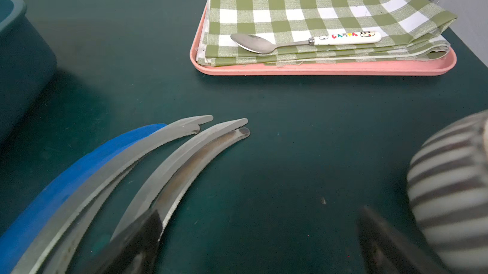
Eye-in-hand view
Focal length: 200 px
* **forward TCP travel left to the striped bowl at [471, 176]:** 1.4cm.
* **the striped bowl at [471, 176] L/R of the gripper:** Right.
